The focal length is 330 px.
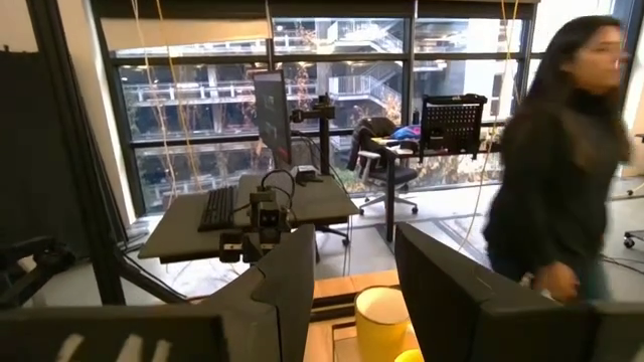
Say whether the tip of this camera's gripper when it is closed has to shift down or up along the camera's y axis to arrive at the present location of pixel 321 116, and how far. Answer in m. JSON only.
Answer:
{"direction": "up", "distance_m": 0.326}

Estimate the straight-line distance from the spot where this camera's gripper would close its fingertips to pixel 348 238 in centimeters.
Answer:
309.9

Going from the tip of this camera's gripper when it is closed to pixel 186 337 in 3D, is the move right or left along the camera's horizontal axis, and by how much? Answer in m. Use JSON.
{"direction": "left", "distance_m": 0.026}

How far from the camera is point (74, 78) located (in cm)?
60.2

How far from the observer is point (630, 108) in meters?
4.453

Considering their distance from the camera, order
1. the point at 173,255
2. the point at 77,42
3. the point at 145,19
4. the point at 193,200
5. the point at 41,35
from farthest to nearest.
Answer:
the point at 145,19, the point at 77,42, the point at 193,200, the point at 173,255, the point at 41,35

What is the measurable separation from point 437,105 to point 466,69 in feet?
7.382

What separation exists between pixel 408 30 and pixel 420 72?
1.767 ft

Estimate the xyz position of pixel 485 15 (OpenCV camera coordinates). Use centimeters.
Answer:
(201.1, -213.1, 413.3)

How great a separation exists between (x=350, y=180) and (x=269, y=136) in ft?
9.159

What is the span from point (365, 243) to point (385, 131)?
4.752 feet

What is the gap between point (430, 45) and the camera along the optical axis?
162.82 inches

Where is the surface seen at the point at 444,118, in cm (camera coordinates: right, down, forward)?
(90.1, -49.6, 252.9)

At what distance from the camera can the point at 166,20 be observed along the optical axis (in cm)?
351.6

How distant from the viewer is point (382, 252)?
2.911 metres

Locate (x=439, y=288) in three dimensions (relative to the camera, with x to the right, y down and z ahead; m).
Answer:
(0.025, 0.024, 0.074)

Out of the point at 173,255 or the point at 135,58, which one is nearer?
the point at 173,255

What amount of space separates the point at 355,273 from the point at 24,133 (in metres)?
2.975

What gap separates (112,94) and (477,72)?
14.663ft

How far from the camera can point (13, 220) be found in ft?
8.555

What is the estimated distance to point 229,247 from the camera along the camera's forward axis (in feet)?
2.173

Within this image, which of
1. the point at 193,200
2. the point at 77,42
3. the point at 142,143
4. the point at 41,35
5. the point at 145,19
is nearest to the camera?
the point at 41,35

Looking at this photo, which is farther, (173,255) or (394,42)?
(394,42)

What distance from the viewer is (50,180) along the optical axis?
110.72 inches

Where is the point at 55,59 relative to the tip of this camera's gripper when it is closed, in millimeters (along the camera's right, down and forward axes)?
(-491, -234, 459)

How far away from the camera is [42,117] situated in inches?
109.54
